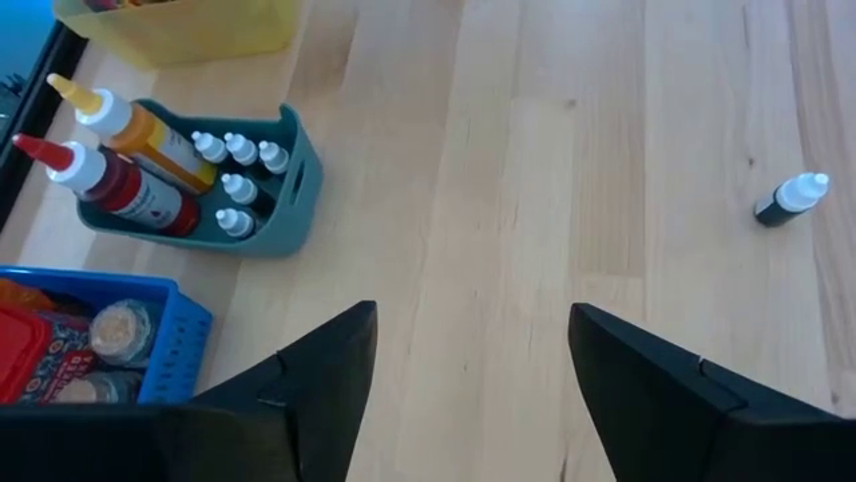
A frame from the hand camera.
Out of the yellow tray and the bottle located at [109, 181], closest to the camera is the bottle.
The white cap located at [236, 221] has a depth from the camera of 11.3 inches.
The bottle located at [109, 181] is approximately 1.3 inches in width.
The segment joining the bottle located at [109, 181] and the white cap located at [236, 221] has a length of 3.1 inches.
